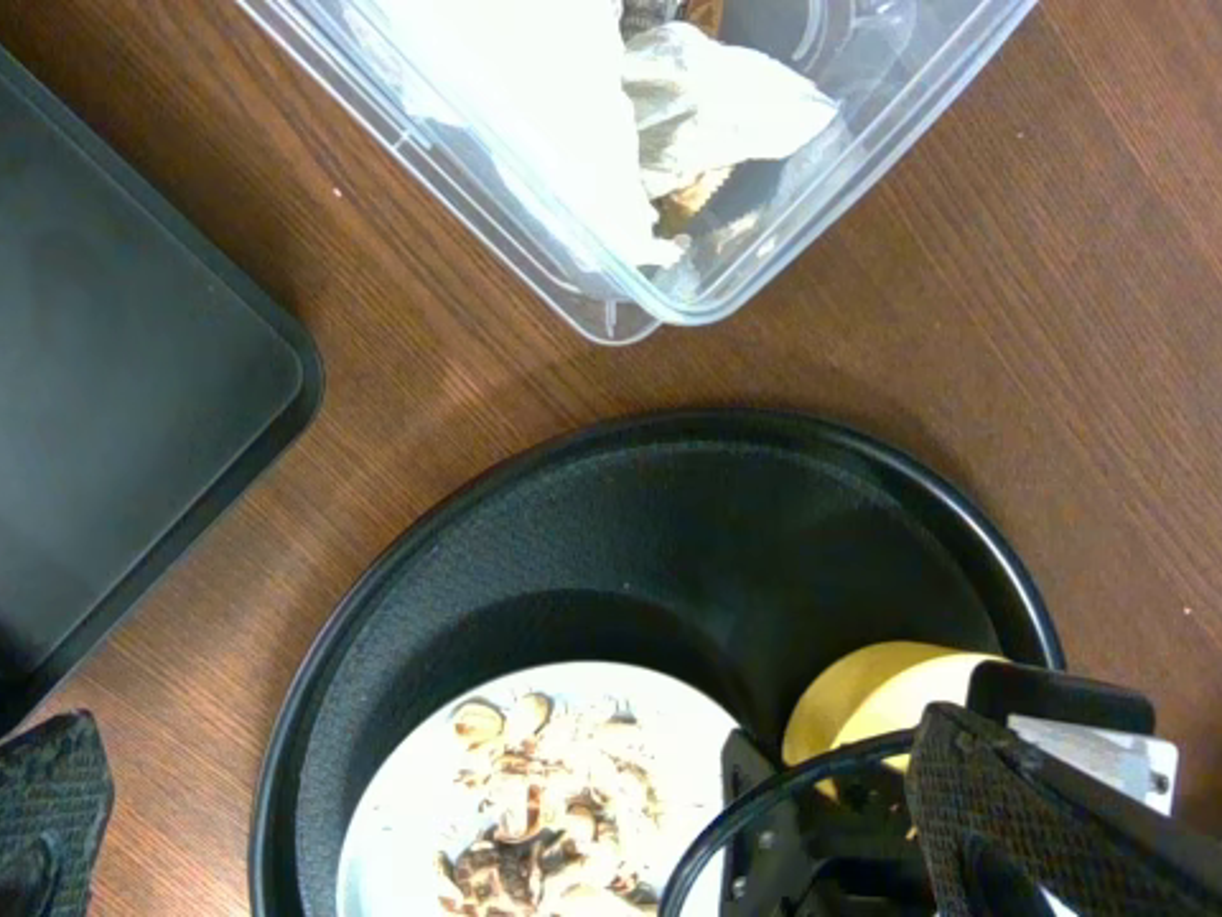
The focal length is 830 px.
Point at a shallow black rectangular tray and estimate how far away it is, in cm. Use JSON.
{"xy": [8, 378], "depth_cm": 29.1}
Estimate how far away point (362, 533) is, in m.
0.324
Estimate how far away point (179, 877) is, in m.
0.330
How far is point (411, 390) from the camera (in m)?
0.319
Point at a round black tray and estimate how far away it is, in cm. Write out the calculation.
Position in the image: (709, 546)
Opposite edges: (273, 736), (965, 500)
Apparent size = √((965 − 273)² + (736 − 500)²) = 731 px
Actual size ≈ 29.9 cm
Distance = focal length × actual size / apparent size = 830 × 29.9 / 731 = 33.9 cm
